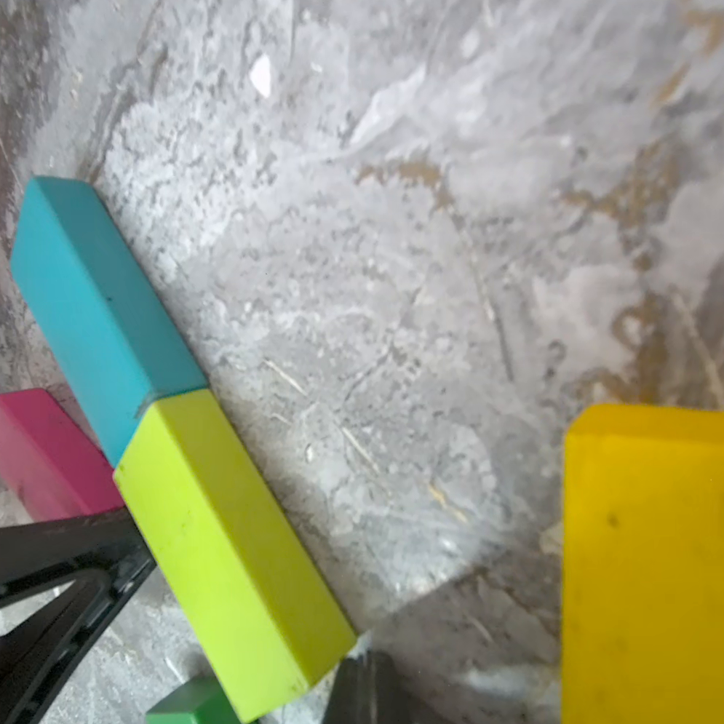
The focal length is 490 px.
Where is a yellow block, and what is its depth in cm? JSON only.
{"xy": [248, 586], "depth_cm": 9.2}
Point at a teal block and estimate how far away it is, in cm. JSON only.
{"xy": [122, 353], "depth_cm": 10.3}
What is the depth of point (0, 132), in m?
0.148
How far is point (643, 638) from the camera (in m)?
0.052
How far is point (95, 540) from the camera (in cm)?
11.9
